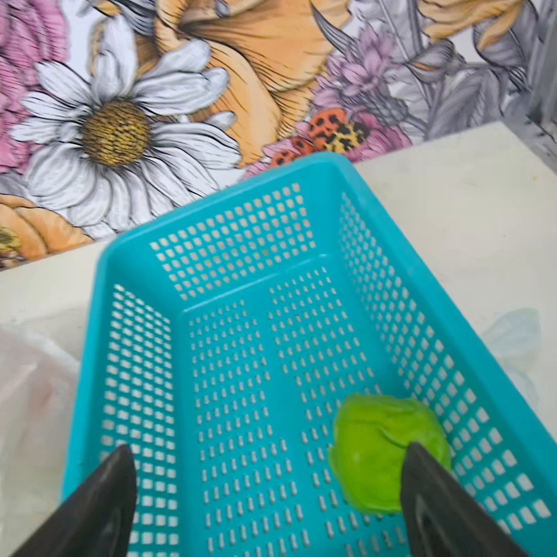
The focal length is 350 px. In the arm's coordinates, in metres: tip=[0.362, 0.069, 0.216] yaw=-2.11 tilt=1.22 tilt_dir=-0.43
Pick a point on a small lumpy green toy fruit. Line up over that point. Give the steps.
Small lumpy green toy fruit: at (381, 446)
Spot straight below the gripper: (352, 545)
Offset right in the image ≈ 0.031 m
Offset up in the image ≈ 0.038 m
Image right, in the arm's axes = (cos(yaw), sin(yaw)) = (cos(-2.11), sin(-2.11)) = (-0.513, -0.858)
Image up, in the arm's axes = (-sin(yaw), cos(yaw)) = (0.858, -0.513)
Move = offset right * image right + offset up * image up = 0.031 * (-0.513, -0.858) + 0.038 * (0.858, -0.513) = (0.017, -0.046) m
Target = tip + move = (0.362, 0.069) + (0.017, -0.046) = (0.379, 0.023) m
Distance to move = sqrt(0.017^2 + (-0.046)^2) = 0.049 m
Lined up before the move (within 0.02 m)? 0.049 >= 0.02, so no
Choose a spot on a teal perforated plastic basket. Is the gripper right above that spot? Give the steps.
Teal perforated plastic basket: at (93, 343)
Spot straight below the gripper: (352, 545)
Offset right in the image ≈ -0.177 m
Offset up in the image ≈ 0.115 m
Image right, in the arm's axes = (cos(yaw), sin(yaw)) = (cos(-2.11), sin(-2.11)) = (-0.513, -0.858)
Image up, in the arm's axes = (-sin(yaw), cos(yaw)) = (0.858, -0.513)
Move = offset right * image right + offset up * image up = -0.177 * (-0.513, -0.858) + 0.115 * (0.858, -0.513) = (0.189, 0.093) m
Target = tip + move = (0.362, 0.069) + (0.189, 0.093) = (0.551, 0.162) m
Distance to move = sqrt(0.189^2 + 0.093^2) = 0.211 m
Lined up (within 0.02 m)? 0.211 >= 0.02, so no
